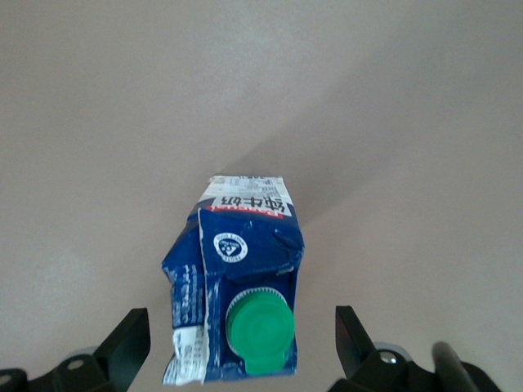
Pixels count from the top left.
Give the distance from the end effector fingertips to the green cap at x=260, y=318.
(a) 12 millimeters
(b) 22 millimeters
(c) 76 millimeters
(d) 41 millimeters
b
